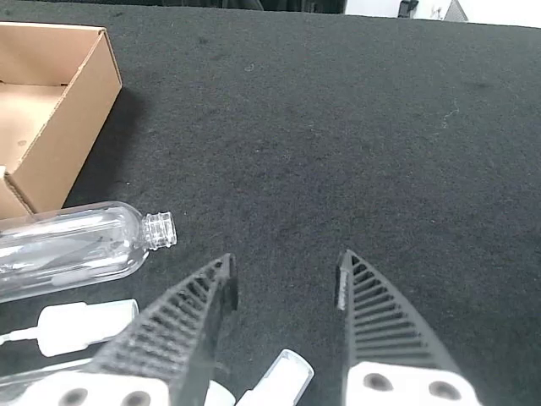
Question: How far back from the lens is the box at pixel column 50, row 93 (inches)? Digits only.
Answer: 11.7

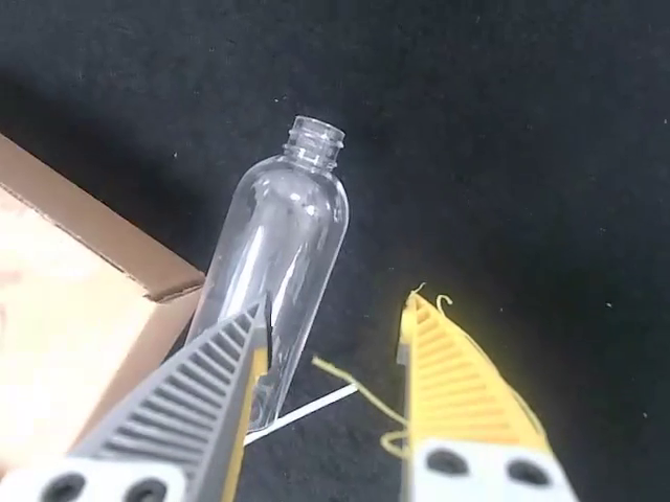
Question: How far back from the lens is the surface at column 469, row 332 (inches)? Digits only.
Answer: 7.6

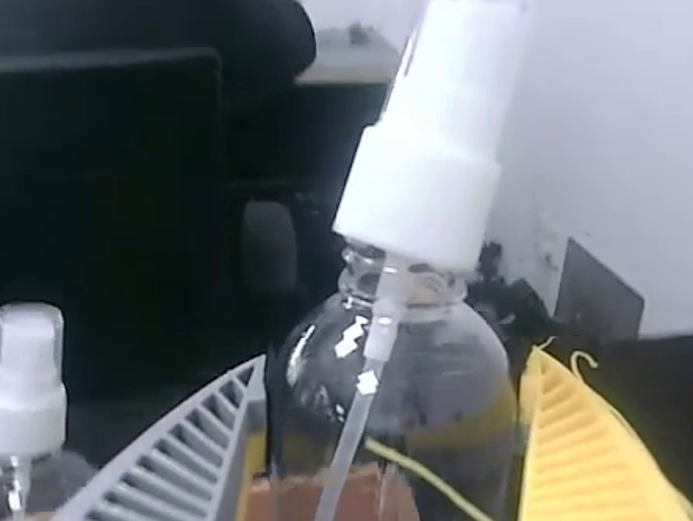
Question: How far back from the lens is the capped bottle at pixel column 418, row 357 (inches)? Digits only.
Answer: 4.7

